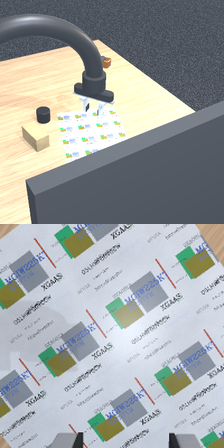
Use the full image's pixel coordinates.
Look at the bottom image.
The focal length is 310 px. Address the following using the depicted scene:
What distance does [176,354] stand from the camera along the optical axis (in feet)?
0.75

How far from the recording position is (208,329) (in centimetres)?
22.6

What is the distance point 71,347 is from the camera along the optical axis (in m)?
0.23

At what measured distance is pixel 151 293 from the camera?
0.745 feet

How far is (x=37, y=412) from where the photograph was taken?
0.24 m

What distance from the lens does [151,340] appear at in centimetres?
22.9

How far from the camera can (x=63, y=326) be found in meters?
0.23
